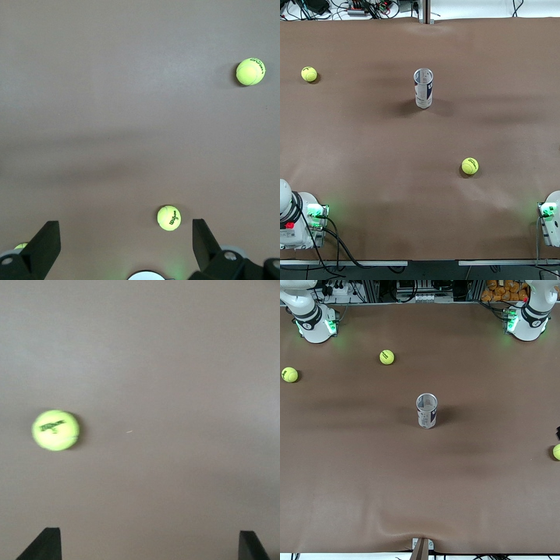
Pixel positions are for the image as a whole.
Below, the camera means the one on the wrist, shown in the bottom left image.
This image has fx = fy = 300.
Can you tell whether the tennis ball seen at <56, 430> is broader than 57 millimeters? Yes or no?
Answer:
Yes
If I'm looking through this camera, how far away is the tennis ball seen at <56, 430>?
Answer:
486 millimeters
